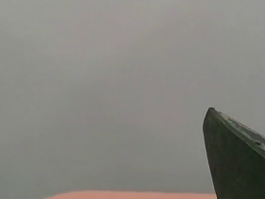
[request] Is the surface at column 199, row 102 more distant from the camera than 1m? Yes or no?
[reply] no
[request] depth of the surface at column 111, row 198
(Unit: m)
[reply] roughly 0.376m
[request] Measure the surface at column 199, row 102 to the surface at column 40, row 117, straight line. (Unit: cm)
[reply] roughly 24.9cm
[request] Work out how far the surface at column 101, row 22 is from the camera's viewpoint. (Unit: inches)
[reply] roughly 21.0in
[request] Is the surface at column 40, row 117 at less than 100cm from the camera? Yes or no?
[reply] yes
